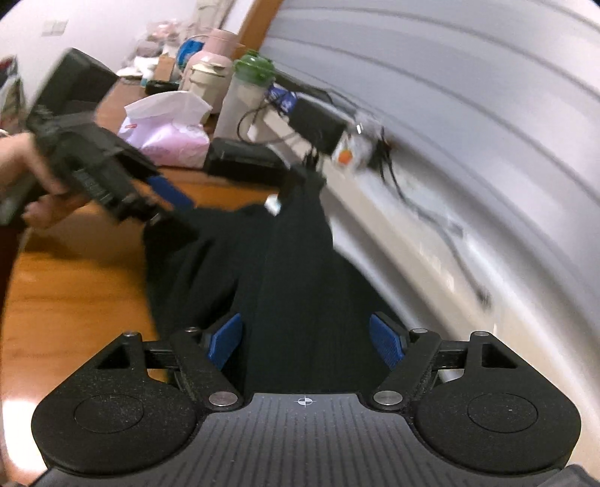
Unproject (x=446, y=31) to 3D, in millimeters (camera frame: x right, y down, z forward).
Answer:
(223, -362, 309)

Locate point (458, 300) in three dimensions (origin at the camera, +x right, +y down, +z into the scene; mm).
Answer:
(146, 47, 247)

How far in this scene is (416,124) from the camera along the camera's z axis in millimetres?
383

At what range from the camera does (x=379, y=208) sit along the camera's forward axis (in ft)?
1.05

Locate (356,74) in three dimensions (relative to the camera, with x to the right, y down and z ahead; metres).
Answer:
(0.093, -0.356, 0.474)

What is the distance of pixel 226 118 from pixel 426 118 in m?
0.38

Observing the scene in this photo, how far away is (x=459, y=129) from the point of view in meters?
0.33

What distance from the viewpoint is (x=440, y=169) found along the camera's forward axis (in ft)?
1.19

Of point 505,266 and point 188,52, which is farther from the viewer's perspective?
point 188,52

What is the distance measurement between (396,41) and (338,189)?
1.077 feet

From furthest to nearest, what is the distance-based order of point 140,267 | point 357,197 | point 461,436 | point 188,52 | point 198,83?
point 188,52 → point 198,83 → point 357,197 → point 140,267 → point 461,436

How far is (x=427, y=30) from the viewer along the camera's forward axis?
0.34 metres

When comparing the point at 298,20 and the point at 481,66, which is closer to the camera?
the point at 481,66

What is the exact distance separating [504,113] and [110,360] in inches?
17.12

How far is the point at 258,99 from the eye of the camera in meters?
0.50

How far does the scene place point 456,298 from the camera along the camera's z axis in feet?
0.81

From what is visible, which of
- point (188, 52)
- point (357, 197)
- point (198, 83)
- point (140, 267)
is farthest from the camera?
point (188, 52)

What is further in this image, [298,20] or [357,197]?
[298,20]

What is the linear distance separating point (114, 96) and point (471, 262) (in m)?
0.93

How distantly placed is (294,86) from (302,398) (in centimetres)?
59.2

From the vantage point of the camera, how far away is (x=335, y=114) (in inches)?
14.82

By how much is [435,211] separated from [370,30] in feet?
1.35

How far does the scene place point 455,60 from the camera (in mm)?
310
